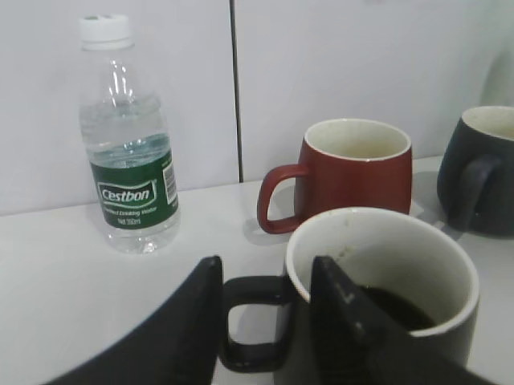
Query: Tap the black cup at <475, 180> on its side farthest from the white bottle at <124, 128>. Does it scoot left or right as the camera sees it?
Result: left
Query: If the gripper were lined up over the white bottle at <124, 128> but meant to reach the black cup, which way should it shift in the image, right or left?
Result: right
